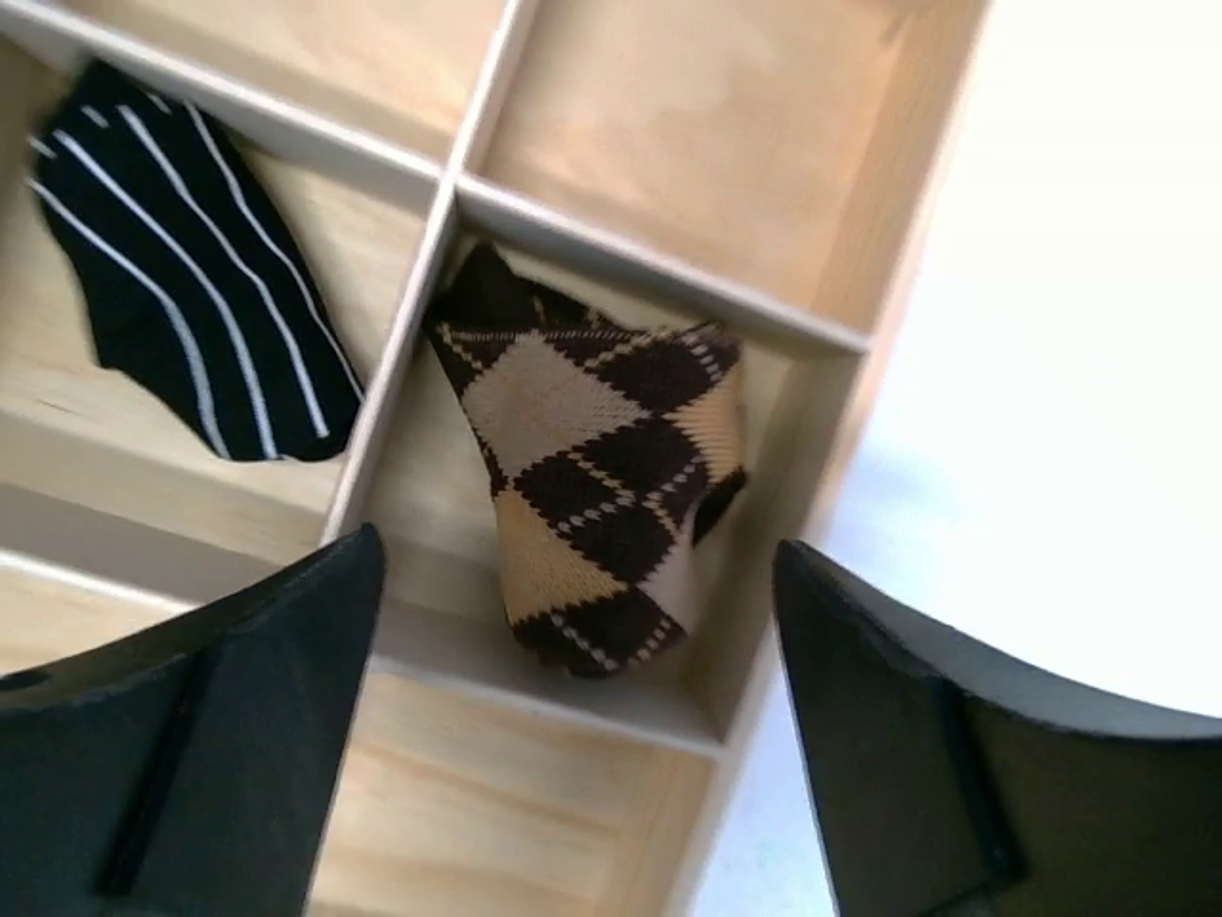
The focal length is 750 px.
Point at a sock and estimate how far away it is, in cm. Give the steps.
Pixel: (205, 306)
Endpoints: (90, 320), (283, 224)
Apparent span = √((283 - 90)² + (320 - 224)²) = 216 px
True span ≈ 4.9 cm
Distance = focal length · true span / apparent span = 750 · 4.9 / 216 = 17.0 cm
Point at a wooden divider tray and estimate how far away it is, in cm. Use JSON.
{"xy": [680, 161], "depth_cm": 21.9}
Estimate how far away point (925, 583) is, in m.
0.249
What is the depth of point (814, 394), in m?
0.207
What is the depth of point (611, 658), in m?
0.178
